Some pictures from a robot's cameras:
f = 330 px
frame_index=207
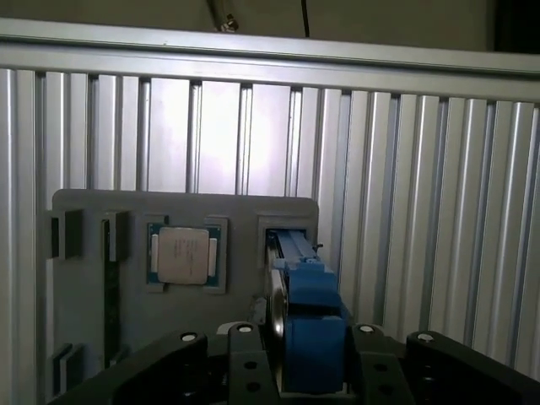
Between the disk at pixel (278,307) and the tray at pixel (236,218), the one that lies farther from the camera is the tray.
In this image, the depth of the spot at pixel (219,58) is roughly 256 mm.
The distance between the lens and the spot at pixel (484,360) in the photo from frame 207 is 93 mm.
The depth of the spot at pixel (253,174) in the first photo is 263 mm.
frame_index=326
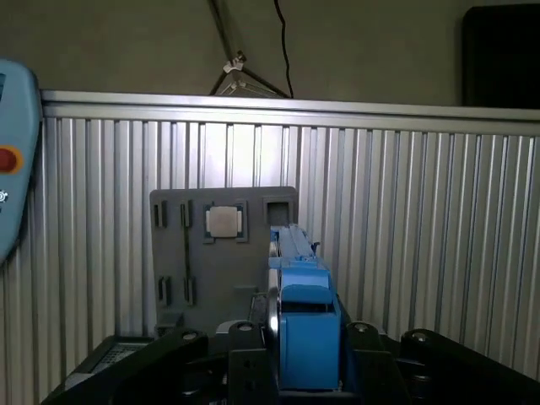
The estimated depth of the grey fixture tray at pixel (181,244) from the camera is 468 mm.
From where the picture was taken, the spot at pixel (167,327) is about 446 mm away.
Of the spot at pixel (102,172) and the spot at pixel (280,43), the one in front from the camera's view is the spot at pixel (102,172).
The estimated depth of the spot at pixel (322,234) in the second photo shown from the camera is 482 mm.
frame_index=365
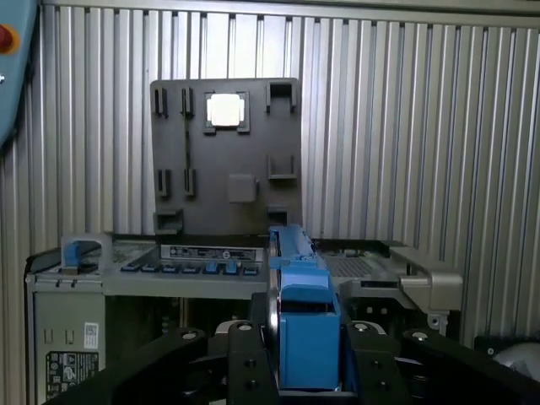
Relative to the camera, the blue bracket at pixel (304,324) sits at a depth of 114 mm.
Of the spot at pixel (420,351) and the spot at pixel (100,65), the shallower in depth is the spot at pixel (420,351).
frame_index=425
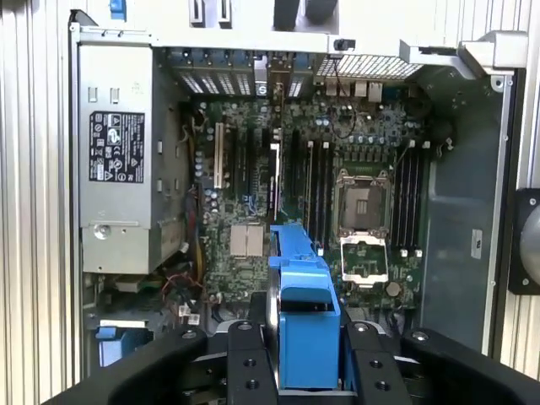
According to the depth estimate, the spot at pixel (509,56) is 299 mm from the camera.
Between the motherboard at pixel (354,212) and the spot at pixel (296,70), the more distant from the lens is the motherboard at pixel (354,212).
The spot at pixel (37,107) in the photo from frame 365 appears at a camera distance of 461 mm.
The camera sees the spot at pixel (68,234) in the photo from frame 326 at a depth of 473 mm.
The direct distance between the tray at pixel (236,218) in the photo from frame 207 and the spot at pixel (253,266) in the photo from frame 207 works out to 39 mm.
